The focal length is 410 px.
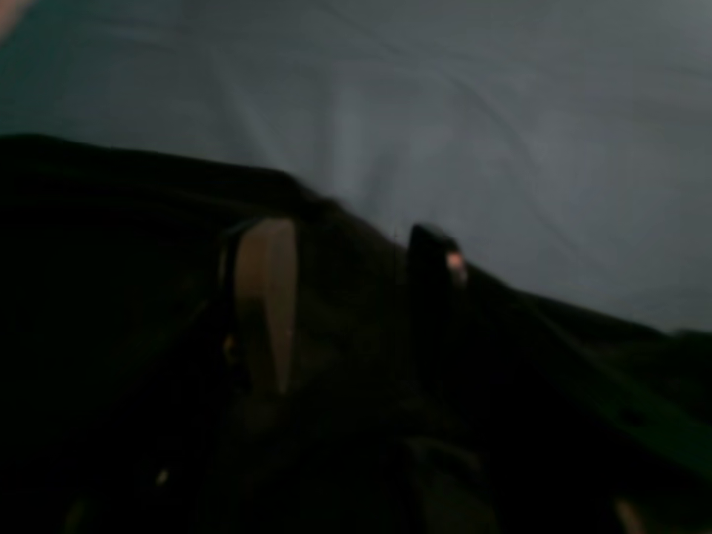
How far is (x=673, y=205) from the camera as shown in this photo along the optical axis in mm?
247

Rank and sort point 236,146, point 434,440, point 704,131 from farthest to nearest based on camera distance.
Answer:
1. point 236,146
2. point 704,131
3. point 434,440

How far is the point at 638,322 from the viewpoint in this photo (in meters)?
0.23

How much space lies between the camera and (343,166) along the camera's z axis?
30.6 centimetres

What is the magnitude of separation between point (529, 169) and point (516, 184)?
0.01 meters

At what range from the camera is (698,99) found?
26.9 cm

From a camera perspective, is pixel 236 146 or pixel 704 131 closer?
pixel 704 131

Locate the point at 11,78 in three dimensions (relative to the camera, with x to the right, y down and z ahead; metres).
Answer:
(-0.390, -0.213, 0.447)

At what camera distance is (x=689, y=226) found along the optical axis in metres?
0.24

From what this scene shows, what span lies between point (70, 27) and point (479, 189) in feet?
1.65

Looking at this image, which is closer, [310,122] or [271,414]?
[271,414]

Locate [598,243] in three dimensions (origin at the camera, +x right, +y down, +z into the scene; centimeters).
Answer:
(14.6, -1.4, 24.7)

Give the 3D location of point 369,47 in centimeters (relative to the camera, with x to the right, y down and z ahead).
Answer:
(1.1, -18.8, 34.7)

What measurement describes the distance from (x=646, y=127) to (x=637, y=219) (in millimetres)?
70

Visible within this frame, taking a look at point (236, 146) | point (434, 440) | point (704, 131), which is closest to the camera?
point (434, 440)

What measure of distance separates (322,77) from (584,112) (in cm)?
20.3

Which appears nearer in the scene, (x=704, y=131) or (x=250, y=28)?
(x=704, y=131)

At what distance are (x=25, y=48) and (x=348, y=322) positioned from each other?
1.721ft

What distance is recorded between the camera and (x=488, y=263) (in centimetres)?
25.6

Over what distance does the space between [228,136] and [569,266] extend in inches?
10.96

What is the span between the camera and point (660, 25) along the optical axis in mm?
296

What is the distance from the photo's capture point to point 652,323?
0.740 feet

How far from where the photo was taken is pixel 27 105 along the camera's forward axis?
16.62 inches
